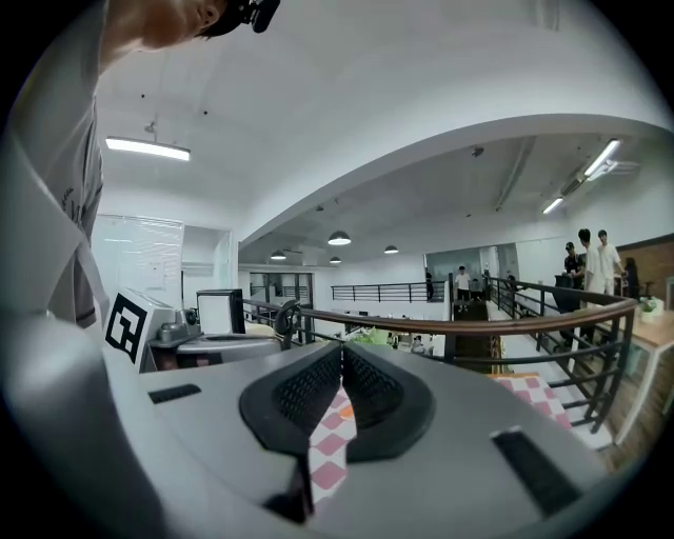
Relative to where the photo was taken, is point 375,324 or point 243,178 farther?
point 243,178

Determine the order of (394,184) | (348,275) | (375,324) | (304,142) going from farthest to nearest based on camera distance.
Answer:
(348,275) → (394,184) → (304,142) → (375,324)

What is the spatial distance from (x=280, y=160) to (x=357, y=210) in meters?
2.80

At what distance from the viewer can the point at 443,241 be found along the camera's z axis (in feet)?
15.56

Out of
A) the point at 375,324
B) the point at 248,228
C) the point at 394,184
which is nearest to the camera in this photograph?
the point at 375,324

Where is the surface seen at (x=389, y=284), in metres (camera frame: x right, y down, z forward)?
(1.992, 0.809, 6.423)

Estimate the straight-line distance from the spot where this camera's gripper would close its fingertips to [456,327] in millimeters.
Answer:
963

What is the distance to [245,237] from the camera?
270.4 cm

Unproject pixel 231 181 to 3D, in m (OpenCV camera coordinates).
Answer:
(-2.294, -1.746, 2.669)

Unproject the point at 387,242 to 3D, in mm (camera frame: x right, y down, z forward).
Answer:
(1762, -883, 5948)

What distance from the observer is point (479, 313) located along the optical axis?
405.0 centimetres

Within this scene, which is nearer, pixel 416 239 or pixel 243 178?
pixel 243 178

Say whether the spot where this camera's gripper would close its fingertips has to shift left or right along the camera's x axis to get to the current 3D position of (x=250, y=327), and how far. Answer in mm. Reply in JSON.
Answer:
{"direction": "left", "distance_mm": 1018}

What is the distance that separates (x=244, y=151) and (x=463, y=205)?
555.6 centimetres

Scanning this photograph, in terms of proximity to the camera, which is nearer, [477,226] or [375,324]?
[375,324]

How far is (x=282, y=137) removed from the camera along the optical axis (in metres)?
2.04

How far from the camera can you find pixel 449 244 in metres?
4.66

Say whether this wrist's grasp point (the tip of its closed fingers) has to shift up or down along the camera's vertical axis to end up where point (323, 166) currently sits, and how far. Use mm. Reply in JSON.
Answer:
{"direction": "up", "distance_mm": 1033}

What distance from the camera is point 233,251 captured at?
109.95 inches

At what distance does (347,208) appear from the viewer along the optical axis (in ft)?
14.45

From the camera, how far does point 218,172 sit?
2.41 meters

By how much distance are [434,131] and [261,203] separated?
8.255 ft

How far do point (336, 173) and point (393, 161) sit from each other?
50.5cm

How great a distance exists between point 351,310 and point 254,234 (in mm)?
6164

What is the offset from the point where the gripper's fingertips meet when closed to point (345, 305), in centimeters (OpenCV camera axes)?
(23.5, 200.4, 777.3)

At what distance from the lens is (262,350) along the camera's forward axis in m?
0.14

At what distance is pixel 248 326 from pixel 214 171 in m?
3.02
